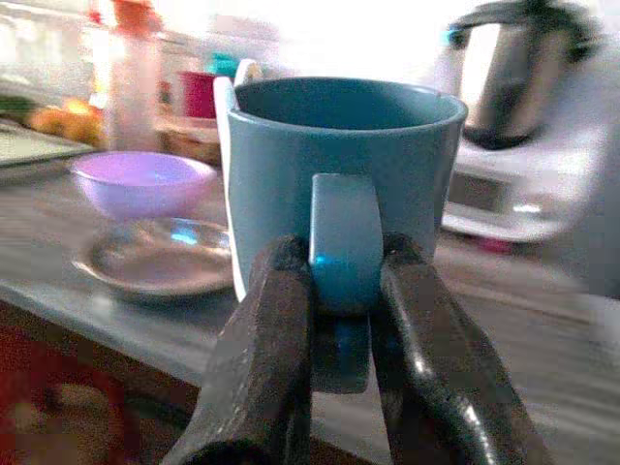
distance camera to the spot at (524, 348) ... 12.6 in
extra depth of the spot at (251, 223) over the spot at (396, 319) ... 2.0 in
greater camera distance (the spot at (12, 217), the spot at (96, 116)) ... the spot at (96, 116)
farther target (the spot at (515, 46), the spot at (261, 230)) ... the spot at (515, 46)
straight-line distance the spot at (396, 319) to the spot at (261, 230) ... 2.2 in
